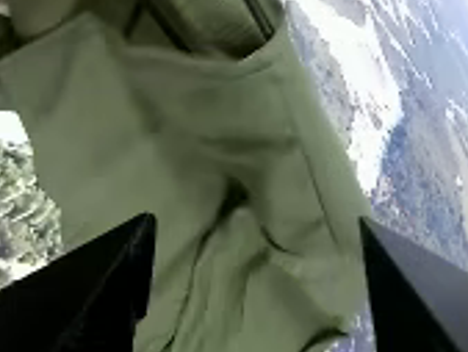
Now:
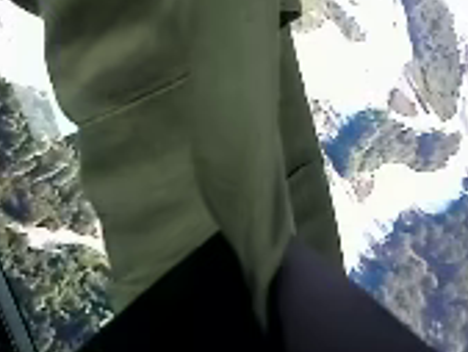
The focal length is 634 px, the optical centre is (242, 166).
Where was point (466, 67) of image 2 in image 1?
[356, 108]
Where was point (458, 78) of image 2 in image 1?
[350, 117]
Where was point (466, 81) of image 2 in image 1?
[357, 119]
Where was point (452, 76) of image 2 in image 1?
[346, 115]
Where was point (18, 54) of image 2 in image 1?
out of view
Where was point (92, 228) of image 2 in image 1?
hidden
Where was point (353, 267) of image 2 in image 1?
hidden
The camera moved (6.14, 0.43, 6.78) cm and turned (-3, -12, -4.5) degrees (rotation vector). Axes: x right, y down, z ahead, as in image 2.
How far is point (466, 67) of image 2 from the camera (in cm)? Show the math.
Same point in image 1: (356, 108)
Lens distortion: small
Without the rotation = (356, 108) rotated by (3, 12, 4.5) degrees = (508, 85)
Parallax in x = 508 - 466 = 42 px
Pixels from centre = 508 - 242 = 266 px
Depth = (focal length · move right - pixels from centre · move ahead) / parallax = (634 · 6.14 - 266 · 6.78) / 42 = (3892.76 - 1803.48) / 42 = 2089.28 / 42 = 49.7 cm
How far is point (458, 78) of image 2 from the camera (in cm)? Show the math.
Same point in image 1: (350, 117)
Lens distortion: small
Without the rotation = (350, 117) rotated by (3, 12, 4.5) degrees = (500, 94)
Parallax in x = 500 - 458 = 42 px
Pixels from centre = 500 - 242 = 258 px
Depth = (focal length · move right - pixels from centre · move ahead) / parallax = (634 · 6.14 - 258 · 6.78) / 42 = (3892.76 - 1749.24) / 42 = 2143.52 / 42 = 51.0 cm
